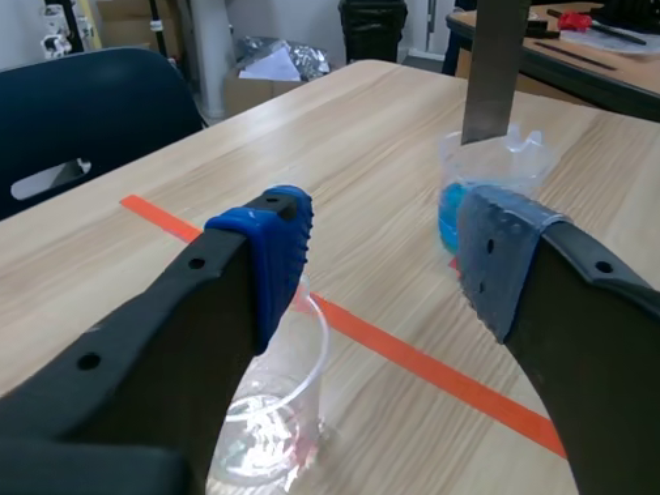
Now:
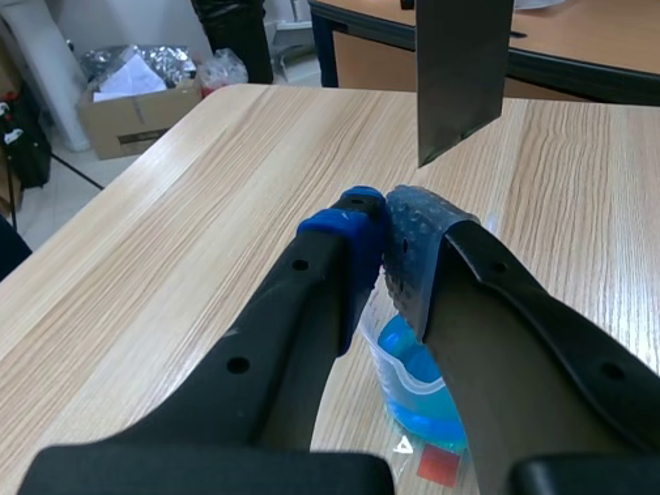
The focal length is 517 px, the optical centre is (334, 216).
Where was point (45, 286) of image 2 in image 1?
[225, 140]
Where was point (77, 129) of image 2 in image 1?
[217, 99]
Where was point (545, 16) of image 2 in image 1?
[639, 61]
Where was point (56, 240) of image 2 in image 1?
[234, 120]
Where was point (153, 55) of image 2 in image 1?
[297, 51]
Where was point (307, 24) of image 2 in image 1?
[435, 56]
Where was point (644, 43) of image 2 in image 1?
out of view
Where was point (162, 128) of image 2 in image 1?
hidden
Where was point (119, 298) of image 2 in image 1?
[273, 155]
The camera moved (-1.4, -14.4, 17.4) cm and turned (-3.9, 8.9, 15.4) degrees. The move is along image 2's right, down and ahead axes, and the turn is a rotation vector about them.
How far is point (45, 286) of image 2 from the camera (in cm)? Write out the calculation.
In image 1: (225, 140)
Lens distortion: small
Corrected for the turn = (225, 140) rotated by (3.9, -8.9, -15.4) degrees = (114, 144)
Parallax in y = 144 - 286 = -142 px
Pixels from centre = 144 - 216 = -72 px
Depth = (focal length × move down - pixels from centre × move ahead) / parallax = (517 × (-14.4) - (-72) × 17.4) / (-142) = (-7444.8 - (-1252.8)) / (-142) = -6192 / (-142) = 43.6 cm
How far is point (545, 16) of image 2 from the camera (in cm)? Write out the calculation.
In image 1: (639, 61)
Lens distortion: small
Corrected for the turn = (639, 61) rotated by (3.9, -8.9, -15.4) degrees = (494, -28)
Parallax in x = 494 - 545 = -51 px
Pixels from centre = 494 - 334 = 160 px
Depth = (focal length × move right - pixels from centre × move ahead) / parallax = (517 × (-1.4) - 160 × 17.4) / (-51) = (-723.8 - 2784) / (-51) = -3507.8 / (-51) = 68.8 cm
